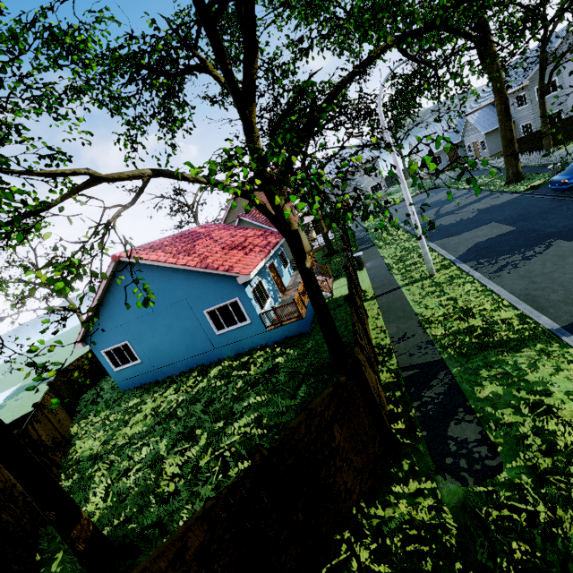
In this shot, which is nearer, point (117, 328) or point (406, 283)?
point (406, 283)

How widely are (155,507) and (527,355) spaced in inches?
411

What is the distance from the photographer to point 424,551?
4574mm

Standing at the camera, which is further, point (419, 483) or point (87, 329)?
point (87, 329)

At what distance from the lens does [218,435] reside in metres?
9.90

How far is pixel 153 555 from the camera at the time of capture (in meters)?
3.85

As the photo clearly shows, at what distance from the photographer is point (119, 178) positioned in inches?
245

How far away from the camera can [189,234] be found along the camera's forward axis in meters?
18.7

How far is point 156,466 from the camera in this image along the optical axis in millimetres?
9633

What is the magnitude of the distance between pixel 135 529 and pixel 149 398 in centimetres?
780

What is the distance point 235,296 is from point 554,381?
11.1m

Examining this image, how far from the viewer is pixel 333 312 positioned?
1448cm

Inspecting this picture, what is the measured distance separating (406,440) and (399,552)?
2.30 meters

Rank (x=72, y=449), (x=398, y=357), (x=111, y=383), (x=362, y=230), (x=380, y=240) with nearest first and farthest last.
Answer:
(x=398, y=357)
(x=72, y=449)
(x=111, y=383)
(x=380, y=240)
(x=362, y=230)

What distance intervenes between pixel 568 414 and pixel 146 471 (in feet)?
38.0

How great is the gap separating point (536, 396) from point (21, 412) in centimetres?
3250

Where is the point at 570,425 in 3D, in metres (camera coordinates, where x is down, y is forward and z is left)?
(2.67, 5.48, -5.44)

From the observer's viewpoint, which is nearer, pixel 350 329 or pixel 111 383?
pixel 350 329

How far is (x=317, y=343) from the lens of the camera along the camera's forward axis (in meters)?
12.2

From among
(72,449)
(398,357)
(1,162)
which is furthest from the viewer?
(72,449)

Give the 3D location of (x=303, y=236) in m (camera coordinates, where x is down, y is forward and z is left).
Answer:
(-5.21, 30.03, -1.83)

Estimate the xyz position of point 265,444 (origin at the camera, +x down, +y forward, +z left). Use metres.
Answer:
(4.44, 8.05, 0.59)

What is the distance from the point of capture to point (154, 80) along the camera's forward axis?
26.2 ft
